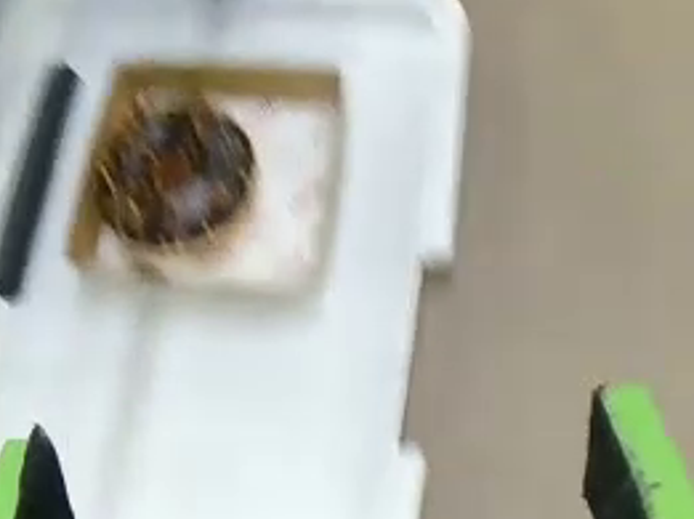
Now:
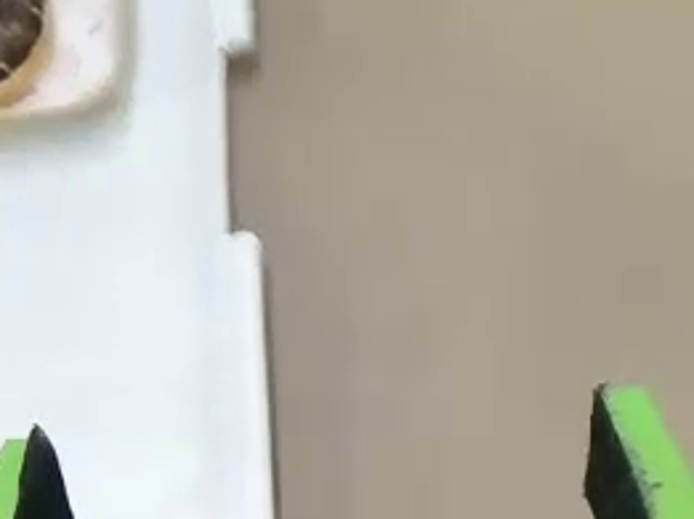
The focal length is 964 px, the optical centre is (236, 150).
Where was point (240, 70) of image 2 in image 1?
[434, 280]
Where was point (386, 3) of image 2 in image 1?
[581, 232]
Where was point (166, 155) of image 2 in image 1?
[348, 347]
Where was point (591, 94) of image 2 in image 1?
out of view
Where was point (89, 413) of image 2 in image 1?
out of view
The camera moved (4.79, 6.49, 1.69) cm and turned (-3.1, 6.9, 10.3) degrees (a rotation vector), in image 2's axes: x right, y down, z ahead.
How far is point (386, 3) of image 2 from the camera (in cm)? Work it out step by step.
In image 1: (581, 232)
Lens distortion: too large to triangulate
Depth: about 49.5 cm
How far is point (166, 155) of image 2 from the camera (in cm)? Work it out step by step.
In image 1: (348, 347)
Lens distortion: small
Without the rotation = (348, 347) rotated by (3.1, -6.9, -10.3) degrees = (260, 280)
Disparity in y = 280 - 155 = 125 px
Pixels from centre = 280 - 150 = 130 px
Depth = (focal length * move down - pixels from centre * move ahead) / disparity = (964 * 6.49 - 130 * 1.69) / 125 = (6256.36 - 219.7) / 125 = 6036.66 / 125 = 48.3 cm
